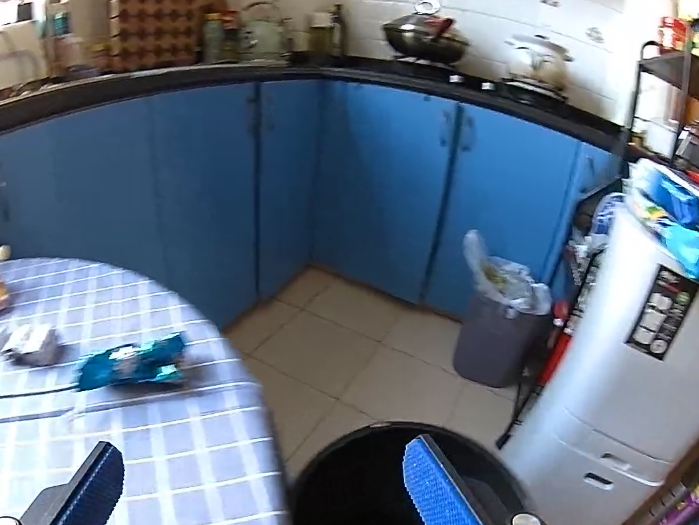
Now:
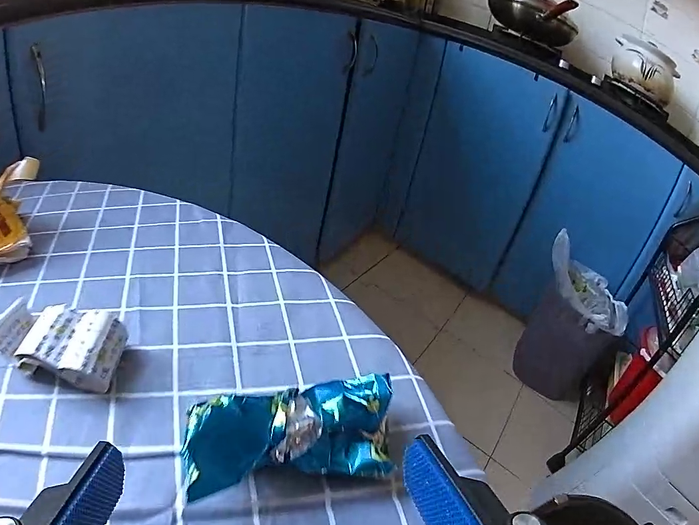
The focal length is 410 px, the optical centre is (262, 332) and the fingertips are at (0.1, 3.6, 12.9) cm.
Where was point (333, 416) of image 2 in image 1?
[148, 352]
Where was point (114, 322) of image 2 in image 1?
[55, 329]
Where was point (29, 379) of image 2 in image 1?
[12, 365]
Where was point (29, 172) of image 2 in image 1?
[4, 255]
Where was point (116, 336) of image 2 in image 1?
[52, 336]
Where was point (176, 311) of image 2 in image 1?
[91, 323]
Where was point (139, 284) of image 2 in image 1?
[72, 313]
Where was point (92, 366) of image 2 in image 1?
[41, 352]
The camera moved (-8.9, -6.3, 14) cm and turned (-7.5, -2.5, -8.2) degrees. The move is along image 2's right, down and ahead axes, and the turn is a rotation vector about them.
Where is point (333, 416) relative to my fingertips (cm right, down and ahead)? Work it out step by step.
In image 1: (148, 352)
Lens distortion: small
With the camera's turn undone = (148, 352) rotated by (7.5, 2.5, 8.2) degrees = (169, 283)
Shift in x = 169 − 333 = -164 px
Pixels from centre = 169 − 262 = -93 px
Depth = (focal length × move right − pixels from centre × move ahead) / shift = (410 × (-8.9) − (-93) × 14) / (-164) = (-3649 − (-1302)) / (-164) = -2347 / (-164) = 14.3 cm
Right of the camera = (x − centre x) × depth / focal length = (333 − 262) × 14.3 / 410 = 2.5 cm
Down from the camera = (y − centre y) × depth / focal length = (416 − 332) × 14.3 / 410 = 2.9 cm
From the fingertips = (right, down, depth) − fingertips = (2.5, 2.9, 14.3) − (0.1, 3.6, 12.9) = (2.4, -0.7, 1.4) cm
Would the fingertips close on that exact spot? maybe
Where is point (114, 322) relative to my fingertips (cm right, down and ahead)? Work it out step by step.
In image 1: (55, 329)
Lens distortion: too large to triangulate
Depth by eye ≈ 17.0 cm
Right of the camera ≈ -6.4 cm
Down from the camera ≈ -0.4 cm
From the fingertips = (right, down, depth) − fingertips = (-6.4, -0.4, 17.0) − (0.1, 3.6, 12.9) = (-6.5, -4.0, 4.1) cm
Would the fingertips close on that exact spot? no
